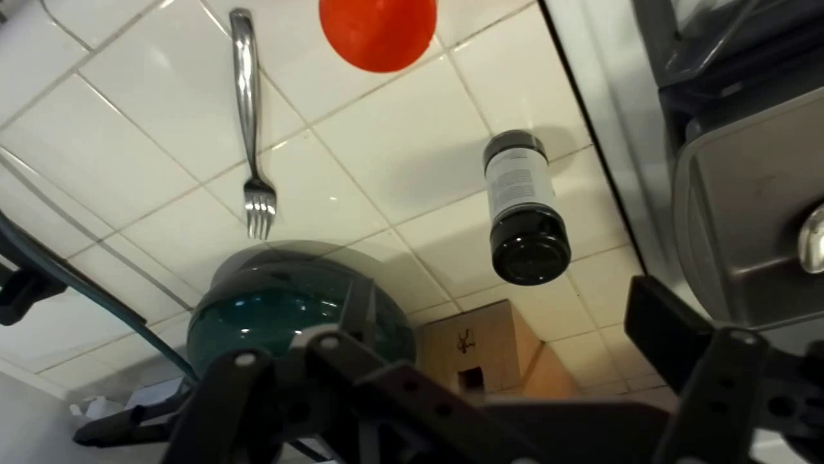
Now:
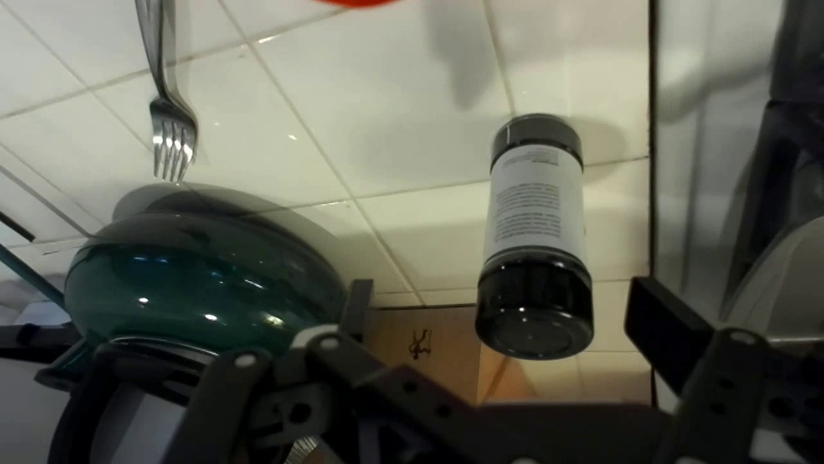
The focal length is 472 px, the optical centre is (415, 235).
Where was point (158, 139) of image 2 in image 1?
[250, 206]
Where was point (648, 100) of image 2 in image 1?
[578, 105]
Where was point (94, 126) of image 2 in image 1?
[202, 212]
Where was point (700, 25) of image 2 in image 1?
[592, 52]
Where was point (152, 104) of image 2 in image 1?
[246, 185]
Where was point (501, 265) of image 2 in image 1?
[499, 222]
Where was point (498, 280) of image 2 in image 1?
[500, 230]
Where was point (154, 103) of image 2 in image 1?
[247, 183]
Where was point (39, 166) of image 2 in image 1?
[158, 255]
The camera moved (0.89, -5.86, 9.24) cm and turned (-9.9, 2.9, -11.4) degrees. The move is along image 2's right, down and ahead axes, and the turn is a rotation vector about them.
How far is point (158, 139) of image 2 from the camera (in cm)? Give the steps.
Match in image 1: (250, 206)
Lens distortion: small
Without the rotation = (250, 206) rotated by (9.9, -2.9, 11.4) degrees = (235, 85)
Parallax in x = 235 - 158 = 77 px
Pixels from centre = 235 - 415 = -180 px
Depth = (focal length · move right - pixels from centre · move ahead) / parallax = (472 · 0.89 - (-180) · 9.24) / 77 = (420.08 - (-1663.2)) / 77 = 2083.28 / 77 = 27.1 cm
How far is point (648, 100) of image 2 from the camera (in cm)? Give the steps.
Match in image 1: (578, 105)
Lens distortion: small
Without the rotation = (578, 105) rotated by (9.9, -2.9, 11.4) degrees = (592, 51)
Parallax in x = 592 - 648 = -56 px
Pixels from centre = 592 - 415 = 177 px
Depth = (focal length · move right - pixels from centre · move ahead) / parallax = (472 · 0.89 - 177 · 9.24) / (-56) = (420.08 - 1635.48) / (-56) = -1215.4 / (-56) = 21.7 cm
